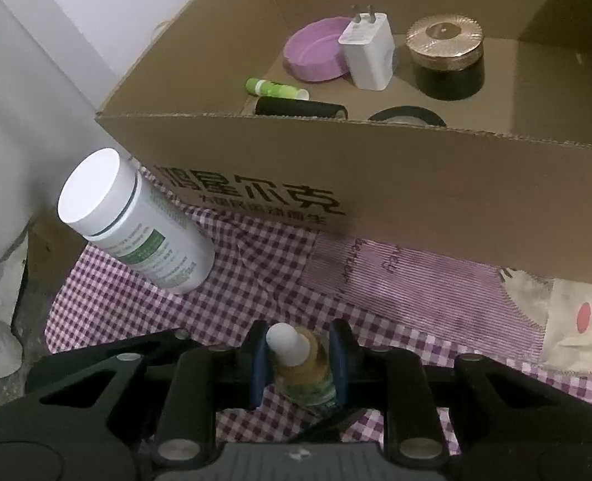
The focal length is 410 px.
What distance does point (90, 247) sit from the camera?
13.78 inches

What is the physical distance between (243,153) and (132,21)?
75.7 cm

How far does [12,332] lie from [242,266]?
1.18 metres

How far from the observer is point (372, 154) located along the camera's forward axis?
0.518ft

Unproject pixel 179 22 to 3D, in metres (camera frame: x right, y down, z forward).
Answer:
(-0.087, -0.160, 0.266)

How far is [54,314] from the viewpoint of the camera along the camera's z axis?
1.067ft

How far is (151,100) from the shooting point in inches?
10.35

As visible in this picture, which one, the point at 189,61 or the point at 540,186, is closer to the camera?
the point at 540,186

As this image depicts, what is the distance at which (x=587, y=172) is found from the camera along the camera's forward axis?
0.362ft

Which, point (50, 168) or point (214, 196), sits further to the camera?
point (50, 168)

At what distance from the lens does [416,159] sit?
0.15 m

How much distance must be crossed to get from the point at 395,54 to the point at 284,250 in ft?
0.62

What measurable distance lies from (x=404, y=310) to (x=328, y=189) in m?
0.08

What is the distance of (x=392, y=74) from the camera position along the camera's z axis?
0.30 m

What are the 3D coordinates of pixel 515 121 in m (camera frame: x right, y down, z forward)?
(0.148, -0.079, 0.242)

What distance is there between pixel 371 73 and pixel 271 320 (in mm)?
189

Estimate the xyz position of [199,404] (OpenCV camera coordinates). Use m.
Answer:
(-0.018, 0.030, 0.070)

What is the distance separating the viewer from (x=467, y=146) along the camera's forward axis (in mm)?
129

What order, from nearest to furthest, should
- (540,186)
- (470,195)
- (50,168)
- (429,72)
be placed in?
1. (540,186)
2. (470,195)
3. (429,72)
4. (50,168)

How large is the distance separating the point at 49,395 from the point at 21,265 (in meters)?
1.24

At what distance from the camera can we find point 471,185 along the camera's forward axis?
0.15 meters

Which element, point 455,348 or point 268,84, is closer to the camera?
point 455,348

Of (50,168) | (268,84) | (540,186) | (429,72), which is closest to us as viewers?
(540,186)
